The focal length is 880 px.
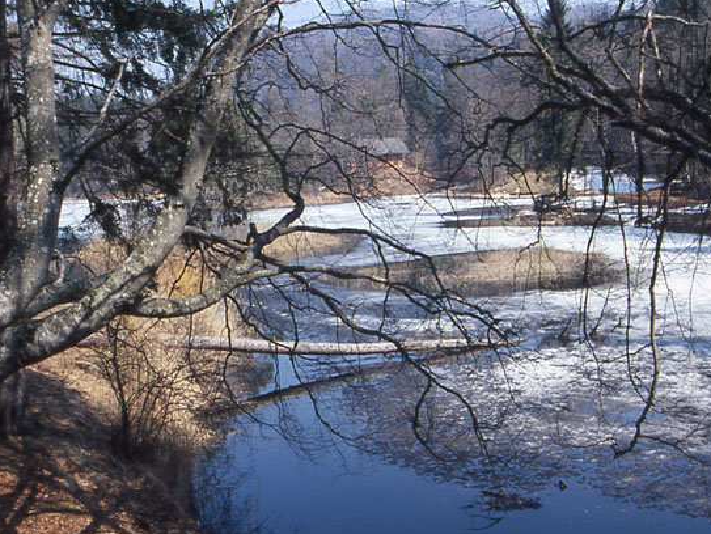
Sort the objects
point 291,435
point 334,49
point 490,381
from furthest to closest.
point 490,381 → point 291,435 → point 334,49

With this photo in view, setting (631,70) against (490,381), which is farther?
(490,381)

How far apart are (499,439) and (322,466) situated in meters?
2.74

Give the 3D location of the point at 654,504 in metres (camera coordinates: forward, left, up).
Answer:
(10.78, -3.76, -3.00)

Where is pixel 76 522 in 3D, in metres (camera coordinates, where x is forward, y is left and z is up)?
(9.15, 2.85, -2.63)

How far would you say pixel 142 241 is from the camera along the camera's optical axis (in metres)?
5.88

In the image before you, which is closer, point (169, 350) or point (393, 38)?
point (393, 38)

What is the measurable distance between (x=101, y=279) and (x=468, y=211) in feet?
11.0

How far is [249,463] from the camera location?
13464 millimetres

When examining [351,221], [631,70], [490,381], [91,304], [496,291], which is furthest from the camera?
[351,221]

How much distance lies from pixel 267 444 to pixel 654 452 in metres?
6.13

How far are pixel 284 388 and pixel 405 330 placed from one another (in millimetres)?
2536

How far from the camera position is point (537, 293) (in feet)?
72.6

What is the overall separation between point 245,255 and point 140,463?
654cm

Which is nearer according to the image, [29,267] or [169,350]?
[29,267]

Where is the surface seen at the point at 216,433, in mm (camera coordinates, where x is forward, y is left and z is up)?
(14107, 2201, -2661)

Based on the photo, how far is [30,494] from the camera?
9.33 meters

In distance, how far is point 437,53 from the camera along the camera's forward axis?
23.3 feet

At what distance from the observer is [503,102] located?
10112 mm

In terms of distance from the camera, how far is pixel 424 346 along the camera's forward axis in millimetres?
16324

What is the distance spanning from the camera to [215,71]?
5.96 m

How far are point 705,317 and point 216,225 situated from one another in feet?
42.4

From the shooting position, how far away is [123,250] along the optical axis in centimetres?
1021
